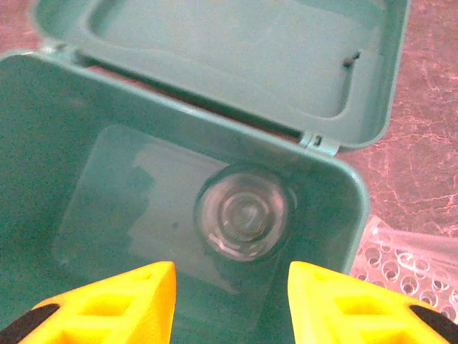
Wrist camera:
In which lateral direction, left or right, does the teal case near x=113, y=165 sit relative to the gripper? left
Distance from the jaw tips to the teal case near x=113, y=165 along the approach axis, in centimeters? 17.1 centimeters
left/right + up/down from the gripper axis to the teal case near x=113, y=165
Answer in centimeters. 11.3 centimeters to the left; 4.0 centimeters down
